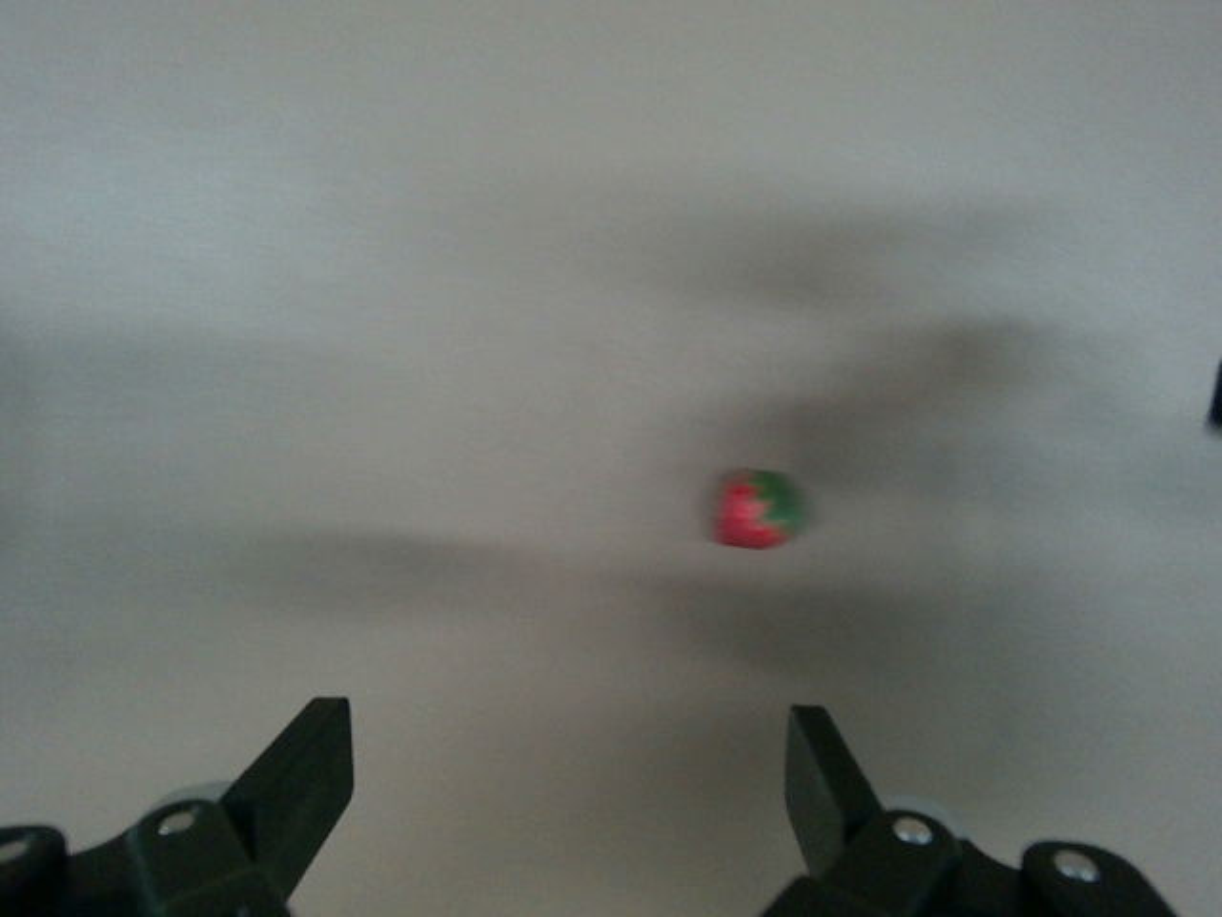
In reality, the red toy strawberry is 3.8 centimeters wide.
